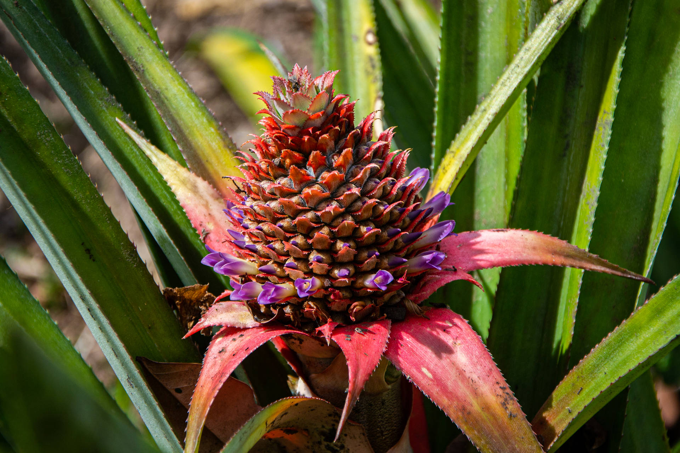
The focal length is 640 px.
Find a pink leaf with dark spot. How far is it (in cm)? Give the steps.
Position in the image: (509, 254)
Edges: (425, 274), (650, 280)
Size in pixels = sqrt((650 - 425)^2 + (280 - 274)^2) = 225 px
Actual size: about 8.9 cm
Distance from the camera = focal length * actual size / size in pixels = 640 * 8.9 / 225 = 25.3 cm
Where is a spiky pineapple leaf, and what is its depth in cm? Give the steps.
Position in the image: (298, 429)
Edges: (230, 440), (362, 428)
Size in pixels = sqrt((362 - 230)^2 + (440 - 428)^2) = 133 px
Actual size: about 5.3 cm
Distance from the camera = focal length * actual size / size in pixels = 640 * 5.3 / 133 = 25.5 cm
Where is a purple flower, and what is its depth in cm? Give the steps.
Position in the image: (228, 264)
Edges: (203, 258), (258, 271)
Size in pixels = sqrt((258 - 203)^2 + (271 - 258)^2) = 57 px
Actual size: about 2.2 cm
Distance from the camera = focal length * actual size / size in pixels = 640 * 2.2 / 57 = 24.7 cm
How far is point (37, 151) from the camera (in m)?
0.262
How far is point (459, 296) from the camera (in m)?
0.336
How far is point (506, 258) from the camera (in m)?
0.253
